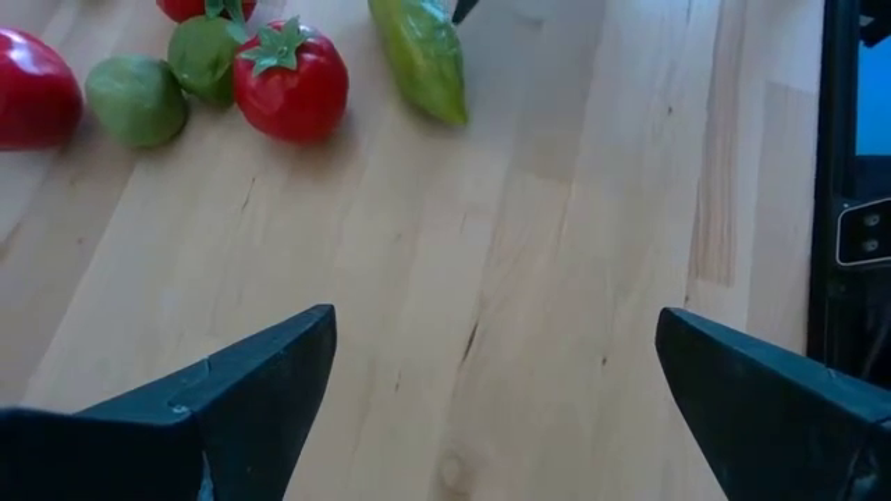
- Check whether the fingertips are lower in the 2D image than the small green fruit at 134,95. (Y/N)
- Y.
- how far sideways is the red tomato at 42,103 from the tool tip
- 23.9cm left, more or less.
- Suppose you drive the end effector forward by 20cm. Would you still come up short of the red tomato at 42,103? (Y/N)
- N
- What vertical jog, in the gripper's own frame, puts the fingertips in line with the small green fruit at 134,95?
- It's 5.4cm up in the gripper's frame.
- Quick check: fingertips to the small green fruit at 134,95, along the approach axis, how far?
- 17.7cm from the fingertips.
